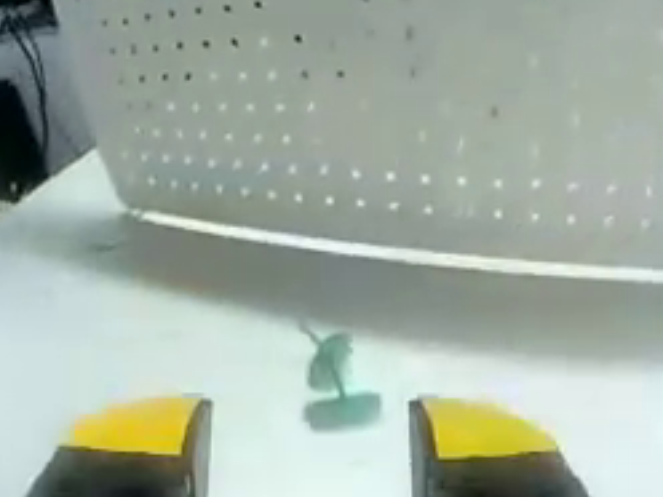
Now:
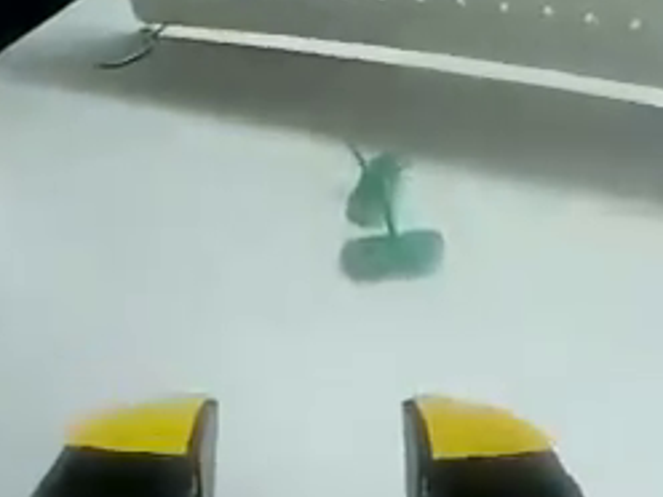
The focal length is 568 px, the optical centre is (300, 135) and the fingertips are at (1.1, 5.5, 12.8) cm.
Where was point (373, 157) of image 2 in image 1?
[325, 336]
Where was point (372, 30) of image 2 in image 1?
[323, 223]
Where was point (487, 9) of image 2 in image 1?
[421, 202]
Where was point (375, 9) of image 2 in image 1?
[325, 205]
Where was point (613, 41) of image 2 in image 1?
[533, 225]
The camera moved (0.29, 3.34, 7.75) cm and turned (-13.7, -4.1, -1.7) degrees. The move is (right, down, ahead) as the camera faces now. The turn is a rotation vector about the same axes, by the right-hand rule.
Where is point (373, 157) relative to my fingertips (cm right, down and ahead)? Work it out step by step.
Same point in image 1: (325, 336)
Lens distortion: too large to triangulate
Depth by eye ≈ 28.8 cm
Right of the camera = (x − centre x) × depth ÷ focal length = (373 − 300) × 28.8 ÷ 568 = 3.7 cm
Down from the camera = (y − centre y) × depth ÷ focal length = (157 − 135) × 28.8 ÷ 568 = 1.1 cm
From the fingertips = (right, down, depth) − fingertips = (3.7, 1.1, 28.8) − (1.1, 5.5, 12.8) = (2.6, -4.4, 16.0) cm
Would closing now pinch that exact spot? no
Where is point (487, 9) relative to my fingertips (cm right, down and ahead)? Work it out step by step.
Same point in image 1: (421, 202)
Lens distortion: too large to triangulate
Depth by eye ≈ 30.5 cm
Right of the camera ≈ 10.7 cm
Down from the camera ≈ -7.2 cm
From the fingertips = (right, down, depth) − fingertips = (10.7, -7.2, 30.5) − (1.1, 5.5, 12.8) = (9.6, -12.7, 17.7) cm
Would closing now pinch that exact spot? no
